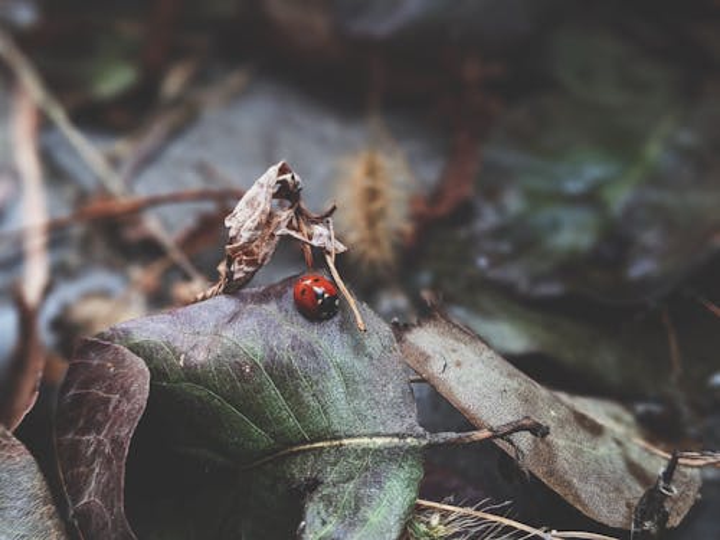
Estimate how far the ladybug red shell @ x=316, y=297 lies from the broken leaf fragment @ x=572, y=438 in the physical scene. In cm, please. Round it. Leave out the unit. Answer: 4
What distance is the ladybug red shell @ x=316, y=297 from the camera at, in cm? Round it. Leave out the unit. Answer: 16
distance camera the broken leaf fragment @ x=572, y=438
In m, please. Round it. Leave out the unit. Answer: 0.16
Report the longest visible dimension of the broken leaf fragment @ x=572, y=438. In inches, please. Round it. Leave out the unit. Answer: 2
